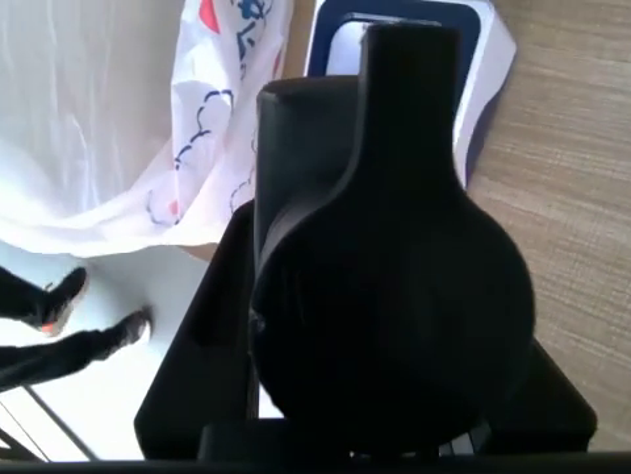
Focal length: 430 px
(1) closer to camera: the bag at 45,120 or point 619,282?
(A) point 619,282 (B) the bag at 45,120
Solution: A
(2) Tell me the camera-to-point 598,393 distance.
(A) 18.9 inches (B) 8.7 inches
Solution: B
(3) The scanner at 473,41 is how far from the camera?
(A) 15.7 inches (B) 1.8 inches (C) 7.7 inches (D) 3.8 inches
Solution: C
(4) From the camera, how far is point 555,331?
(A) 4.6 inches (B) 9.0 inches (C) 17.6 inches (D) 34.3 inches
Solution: B
